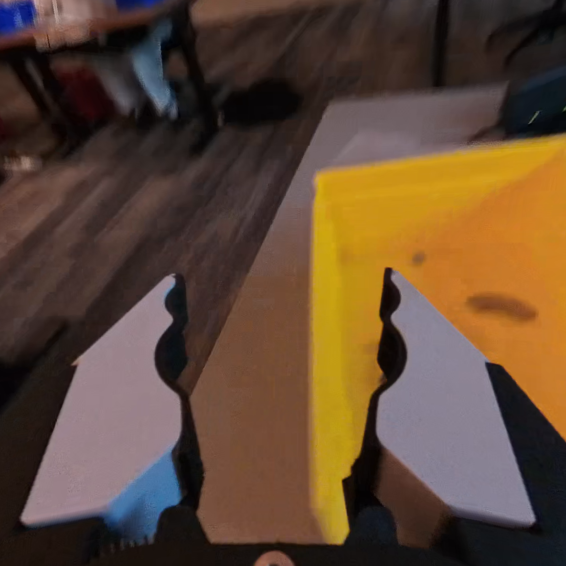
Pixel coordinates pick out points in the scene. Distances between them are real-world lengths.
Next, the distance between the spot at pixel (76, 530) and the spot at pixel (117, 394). Around 2.9 cm
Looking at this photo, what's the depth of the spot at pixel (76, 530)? Around 5.7 cm
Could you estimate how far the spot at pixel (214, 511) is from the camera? Around 26.5 cm
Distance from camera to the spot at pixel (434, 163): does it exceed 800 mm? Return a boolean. False
